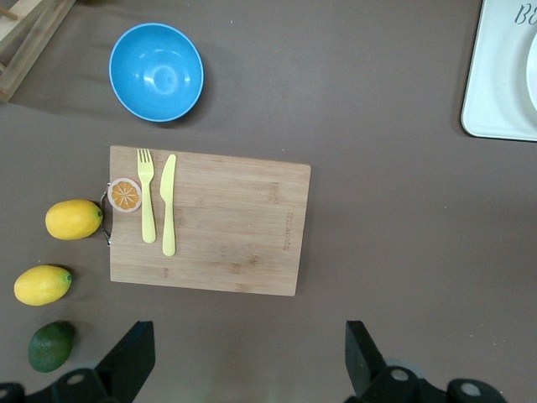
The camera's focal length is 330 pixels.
lateral and vertical gripper move to the cutting board at 239,207 (cm; use signs: + is left and down) ... +4, -2
Image vertical correction to aim the gripper at the orange at 123,191 ... up
the cutting board at 239,207 depth (from camera) (cm) ... 55
camera depth of the orange at 123,191 (cm) ... 54
the orange at 123,191 L-R distance from jaws (cm; positive means left) ... +23
